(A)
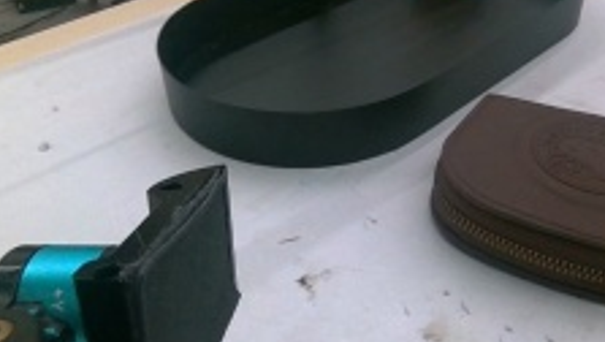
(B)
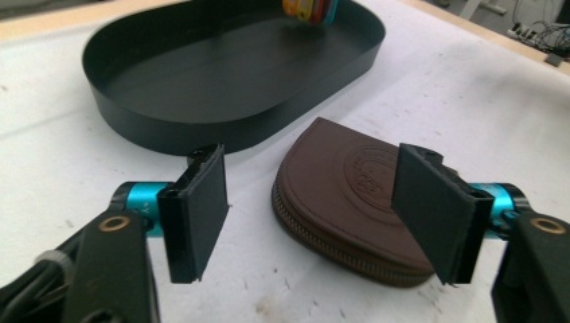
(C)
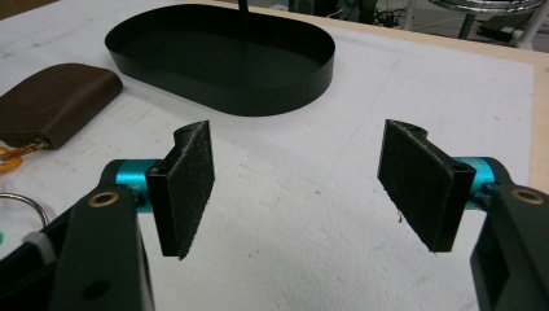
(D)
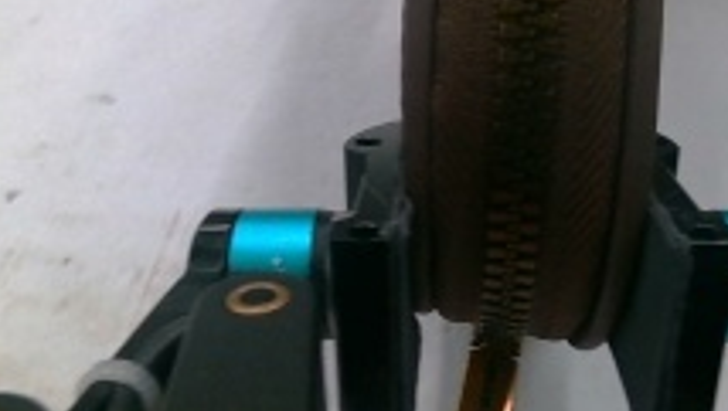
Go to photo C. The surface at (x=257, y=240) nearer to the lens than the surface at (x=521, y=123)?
yes

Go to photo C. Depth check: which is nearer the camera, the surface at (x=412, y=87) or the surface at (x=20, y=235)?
the surface at (x=20, y=235)

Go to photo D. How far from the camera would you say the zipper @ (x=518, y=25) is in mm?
80 millimetres

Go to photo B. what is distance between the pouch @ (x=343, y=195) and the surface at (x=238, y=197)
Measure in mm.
64 millimetres

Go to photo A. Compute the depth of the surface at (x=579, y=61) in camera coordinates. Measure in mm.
331 millimetres

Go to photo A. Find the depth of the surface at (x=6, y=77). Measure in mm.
357 millimetres

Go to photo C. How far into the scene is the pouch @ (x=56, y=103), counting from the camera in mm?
254 millimetres

